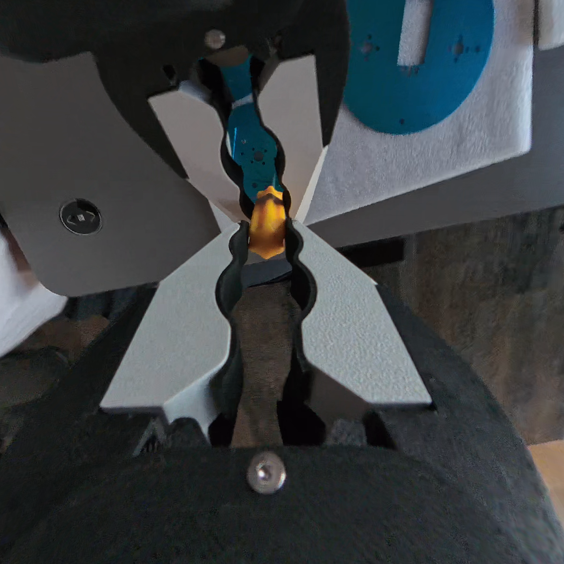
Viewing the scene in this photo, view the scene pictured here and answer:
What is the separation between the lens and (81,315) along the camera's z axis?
18.68 inches

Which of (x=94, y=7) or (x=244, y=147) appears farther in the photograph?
(x=244, y=147)

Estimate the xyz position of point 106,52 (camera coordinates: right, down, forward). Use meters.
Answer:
(-0.063, -0.082, 0.104)

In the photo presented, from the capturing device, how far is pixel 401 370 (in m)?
0.07

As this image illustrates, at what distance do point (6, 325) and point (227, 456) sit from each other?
371 mm

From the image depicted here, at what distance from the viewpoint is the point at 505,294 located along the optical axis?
1258 mm

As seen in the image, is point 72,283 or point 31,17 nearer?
point 31,17

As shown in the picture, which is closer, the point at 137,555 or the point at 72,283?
the point at 137,555

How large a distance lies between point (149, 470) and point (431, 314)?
1368 mm

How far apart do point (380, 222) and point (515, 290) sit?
124.6cm

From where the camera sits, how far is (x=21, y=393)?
48.2cm

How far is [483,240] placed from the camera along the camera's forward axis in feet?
3.70

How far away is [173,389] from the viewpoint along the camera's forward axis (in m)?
0.07

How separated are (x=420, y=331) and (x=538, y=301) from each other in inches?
60.96

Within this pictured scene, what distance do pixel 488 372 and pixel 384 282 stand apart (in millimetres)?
721

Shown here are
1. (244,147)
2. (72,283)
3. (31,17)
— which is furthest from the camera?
(72,283)

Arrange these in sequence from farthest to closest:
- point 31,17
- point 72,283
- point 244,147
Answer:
point 72,283 > point 244,147 > point 31,17

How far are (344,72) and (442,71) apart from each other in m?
0.17

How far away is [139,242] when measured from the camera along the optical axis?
0.937 feet

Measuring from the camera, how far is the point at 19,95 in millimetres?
216

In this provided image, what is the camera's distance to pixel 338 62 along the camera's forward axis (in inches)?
4.46

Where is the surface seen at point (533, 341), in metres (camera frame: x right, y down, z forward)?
(1.047, 0.240, 1.399)

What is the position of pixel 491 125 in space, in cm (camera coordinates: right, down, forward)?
(17.5, -13.2, 26.0)
